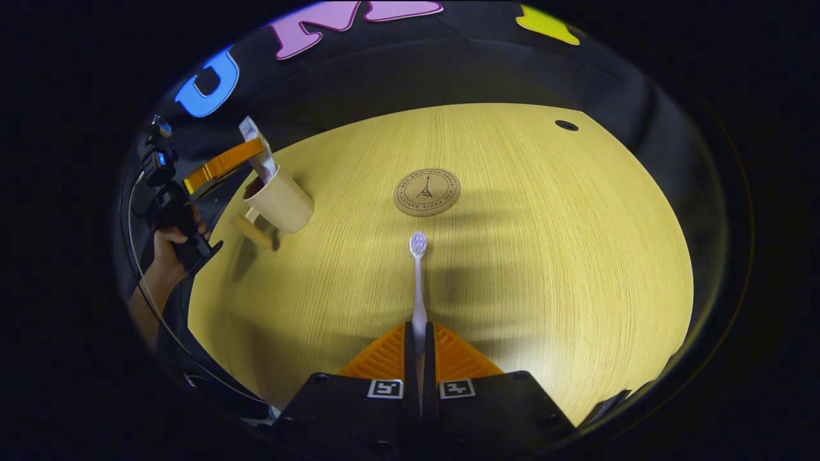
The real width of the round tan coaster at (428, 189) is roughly 95 mm.
